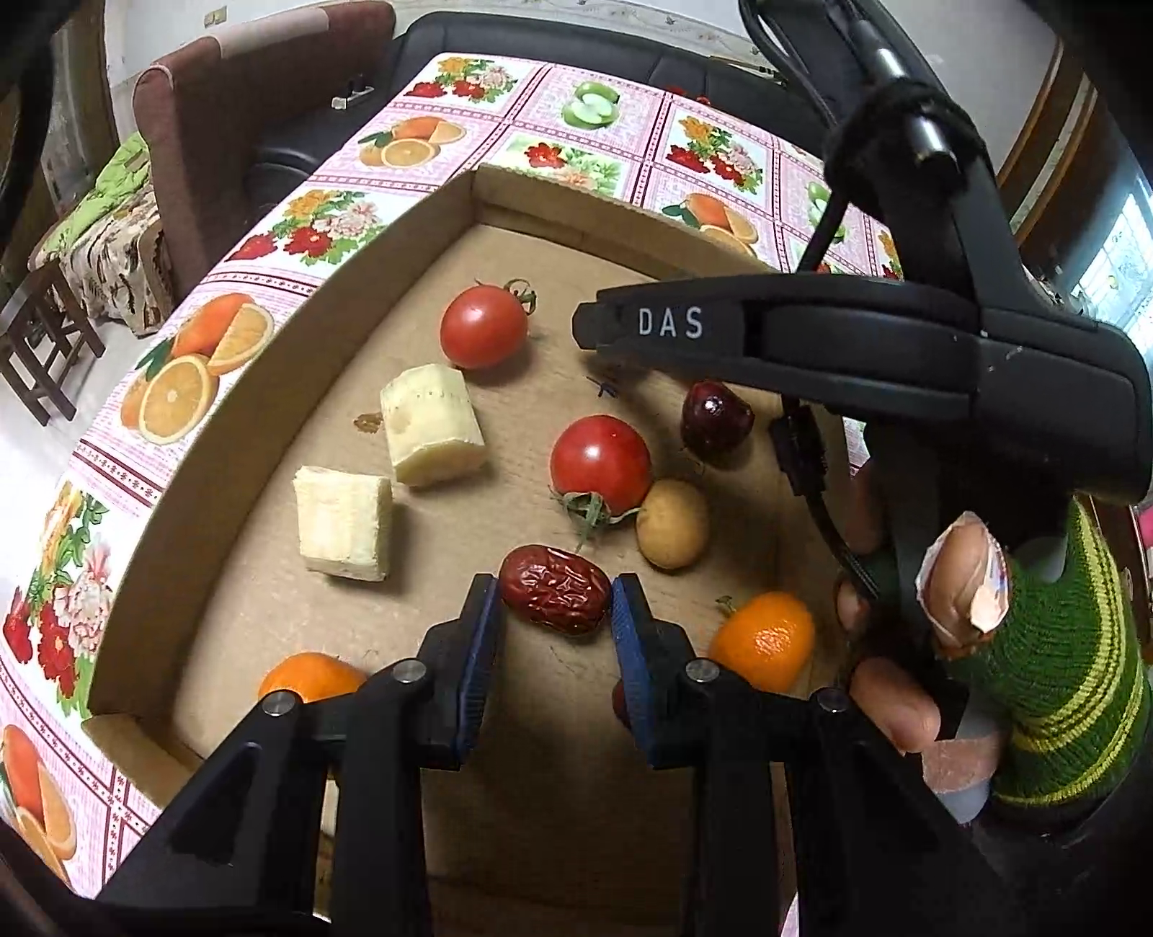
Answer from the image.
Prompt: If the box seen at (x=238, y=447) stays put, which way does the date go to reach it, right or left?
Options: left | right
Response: left

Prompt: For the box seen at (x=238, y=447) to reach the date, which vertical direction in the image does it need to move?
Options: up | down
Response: down

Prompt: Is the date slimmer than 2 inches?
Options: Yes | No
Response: Yes

